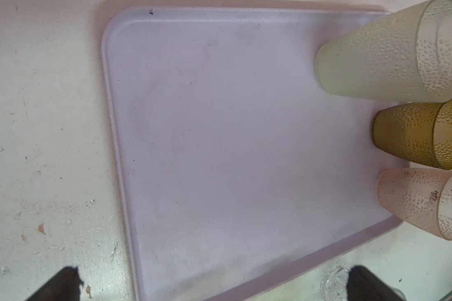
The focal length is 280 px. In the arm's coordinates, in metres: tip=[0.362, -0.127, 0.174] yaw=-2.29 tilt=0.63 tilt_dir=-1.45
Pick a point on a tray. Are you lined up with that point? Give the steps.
Tray: pixel (250, 163)
Spot straight below the gripper: (131, 188)
Gap right in the image ≈ 0.119 m
Gap up in the image ≈ 0.013 m
Image right, in the arm's axes = (cos(yaw), sin(yaw)) = (cos(-2.29), sin(-2.29)) = (-0.659, -0.752)
Image up, in the arm's axes = (-sin(yaw), cos(yaw)) = (0.752, -0.659)
Move = gap right × image right + gap up × image up = 0.119 × (-0.659, -0.752) + 0.013 × (0.752, -0.659) = (-0.069, -0.098) m
Target = tip + move = (0.362, -0.127) + (-0.069, -0.098) = (0.293, -0.225) m
Length of the move = √((-0.069)² + (-0.098)²) = 0.120 m
Lined up (within 0.02 m)? 0.120 ≥ 0.02, so no
